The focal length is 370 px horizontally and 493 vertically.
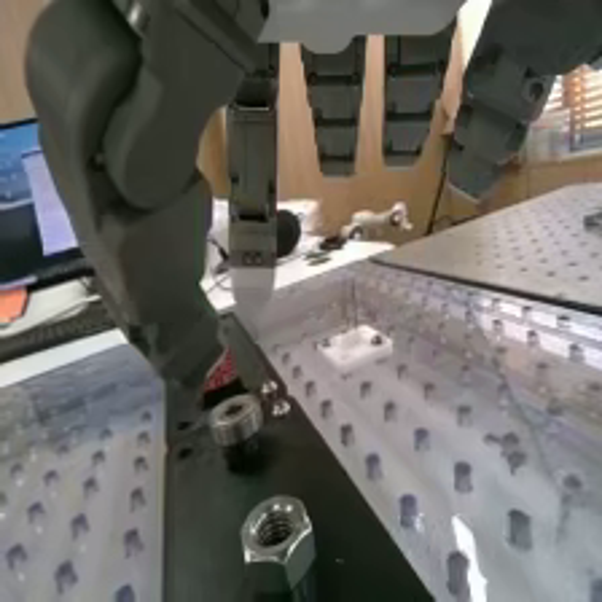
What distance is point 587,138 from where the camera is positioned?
2333mm

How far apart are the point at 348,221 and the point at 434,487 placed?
2747 mm

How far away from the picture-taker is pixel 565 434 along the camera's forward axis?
141 mm

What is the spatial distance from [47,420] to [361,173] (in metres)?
2.838

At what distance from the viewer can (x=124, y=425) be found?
234mm

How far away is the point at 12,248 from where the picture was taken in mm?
920

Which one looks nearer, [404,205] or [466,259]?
[466,259]

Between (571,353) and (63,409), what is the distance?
338mm

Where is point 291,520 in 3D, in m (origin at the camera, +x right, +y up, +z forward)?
(-0.004, -0.047, 0.104)

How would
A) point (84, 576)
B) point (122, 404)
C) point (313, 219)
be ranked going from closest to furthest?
point (84, 576), point (122, 404), point (313, 219)

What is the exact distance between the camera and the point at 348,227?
105.47 inches

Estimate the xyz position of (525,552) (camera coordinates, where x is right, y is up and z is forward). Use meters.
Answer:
(0.064, -0.056, 0.107)

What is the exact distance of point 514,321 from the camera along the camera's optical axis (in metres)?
0.233

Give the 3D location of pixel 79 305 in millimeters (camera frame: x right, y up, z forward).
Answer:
(-664, -11, 1077)

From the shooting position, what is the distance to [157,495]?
6.63 inches

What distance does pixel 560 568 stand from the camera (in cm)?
10.1

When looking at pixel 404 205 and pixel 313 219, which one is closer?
pixel 313 219

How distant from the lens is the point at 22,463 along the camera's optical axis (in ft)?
0.730

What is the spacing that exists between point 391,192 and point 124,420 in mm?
2994

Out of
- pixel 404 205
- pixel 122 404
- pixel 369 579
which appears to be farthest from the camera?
pixel 404 205

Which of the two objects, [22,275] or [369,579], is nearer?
[369,579]

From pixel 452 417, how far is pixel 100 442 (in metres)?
0.202

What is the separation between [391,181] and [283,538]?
3.096 metres
